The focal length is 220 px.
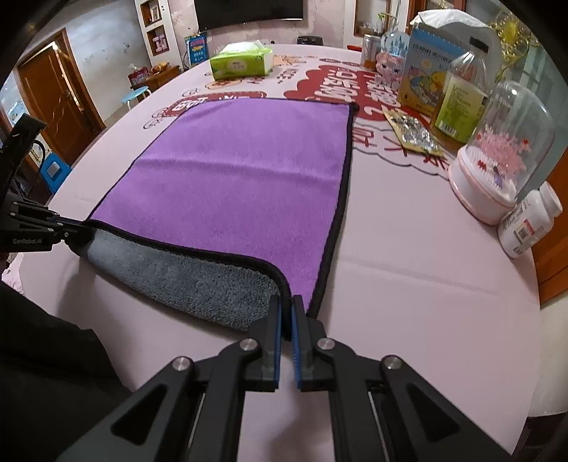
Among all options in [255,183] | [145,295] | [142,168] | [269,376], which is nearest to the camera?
[269,376]

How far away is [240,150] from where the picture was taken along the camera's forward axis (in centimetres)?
23.7

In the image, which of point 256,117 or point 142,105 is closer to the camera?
point 256,117

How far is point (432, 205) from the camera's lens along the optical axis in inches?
7.80

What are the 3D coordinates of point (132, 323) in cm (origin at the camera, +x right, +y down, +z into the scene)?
(-13.5, 7.0, 14.8)

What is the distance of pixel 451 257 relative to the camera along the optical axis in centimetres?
16.8

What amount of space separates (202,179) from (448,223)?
0.27 m

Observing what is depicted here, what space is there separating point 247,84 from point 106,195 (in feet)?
1.16

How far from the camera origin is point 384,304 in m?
0.15

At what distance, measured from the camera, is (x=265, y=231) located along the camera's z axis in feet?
0.60

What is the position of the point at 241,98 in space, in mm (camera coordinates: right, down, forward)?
(-80, -265, 326)

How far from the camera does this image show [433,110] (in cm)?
28.8

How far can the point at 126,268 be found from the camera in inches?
6.37

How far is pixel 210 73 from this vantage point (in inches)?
17.76

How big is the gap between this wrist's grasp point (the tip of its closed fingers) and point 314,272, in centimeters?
4.3

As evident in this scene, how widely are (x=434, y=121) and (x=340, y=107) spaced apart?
0.16 metres

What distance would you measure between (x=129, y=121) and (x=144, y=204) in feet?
1.15

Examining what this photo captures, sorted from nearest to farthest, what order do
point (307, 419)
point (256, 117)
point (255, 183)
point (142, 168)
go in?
1. point (307, 419)
2. point (255, 183)
3. point (142, 168)
4. point (256, 117)

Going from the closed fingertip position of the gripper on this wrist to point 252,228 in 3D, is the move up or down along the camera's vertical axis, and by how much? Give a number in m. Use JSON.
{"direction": "up", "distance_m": 0.050}

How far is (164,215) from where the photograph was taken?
19.6 cm

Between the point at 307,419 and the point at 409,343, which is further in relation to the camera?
the point at 409,343

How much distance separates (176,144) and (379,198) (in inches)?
10.73

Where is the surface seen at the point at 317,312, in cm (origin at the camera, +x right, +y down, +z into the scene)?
(2.2, 4.7, 14.3)

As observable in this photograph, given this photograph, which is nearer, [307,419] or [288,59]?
[307,419]

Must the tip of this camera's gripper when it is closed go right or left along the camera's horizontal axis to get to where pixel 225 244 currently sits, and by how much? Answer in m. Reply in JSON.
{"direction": "left", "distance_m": 0.051}

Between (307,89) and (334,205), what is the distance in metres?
0.30

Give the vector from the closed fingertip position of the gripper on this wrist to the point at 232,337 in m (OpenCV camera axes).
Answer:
(-0.039, 0.031, 0.015)
